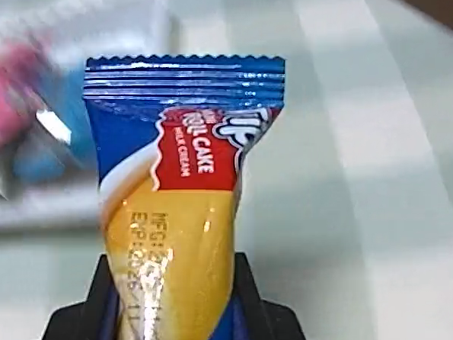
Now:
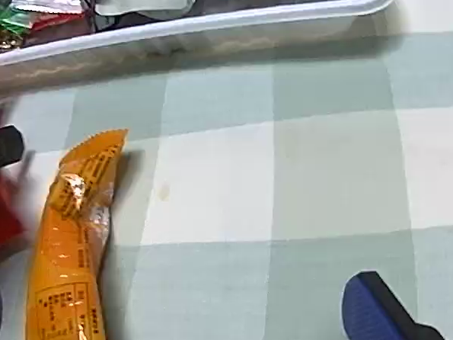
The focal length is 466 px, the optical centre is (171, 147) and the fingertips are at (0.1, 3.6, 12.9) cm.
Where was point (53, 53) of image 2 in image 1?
out of view
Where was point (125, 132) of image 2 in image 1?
out of view
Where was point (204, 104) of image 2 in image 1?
[3, 282]
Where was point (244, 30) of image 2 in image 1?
[33, 220]
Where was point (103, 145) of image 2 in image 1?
out of view
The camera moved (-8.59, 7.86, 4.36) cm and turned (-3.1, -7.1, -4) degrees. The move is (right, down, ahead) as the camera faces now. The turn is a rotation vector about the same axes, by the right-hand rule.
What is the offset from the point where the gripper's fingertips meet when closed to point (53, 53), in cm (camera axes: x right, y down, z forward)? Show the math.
Match in image 1: out of view, so can't triangulate
Depth ≈ 24.4 cm
Right of the camera ≈ -6.4 cm
Down from the camera ≈ -5.1 cm
Offset = (right, down, depth) - fingertips = (-6.4, -5.1, 24.4) - (0.1, 3.6, 12.9) = (-6.5, -8.7, 11.5) cm
Between the fingers? no
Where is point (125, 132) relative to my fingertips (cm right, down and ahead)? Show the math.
Match in image 1: out of view, so can't triangulate
Depth ≈ 20.8 cm
Right of the camera = (x - centre x) * depth / focal length = (125 - 171) * 20.8 / 466 = -2.1 cm
Down from the camera = (y - centre y) * depth / focal length = (132 - 147) * 20.8 / 466 = -0.7 cm
Offset = (right, down, depth) - fingertips = (-2.1, -0.7, 20.8) - (0.1, 3.6, 12.9) = (-2.2, -4.3, 7.9) cm
Between the fingers? no
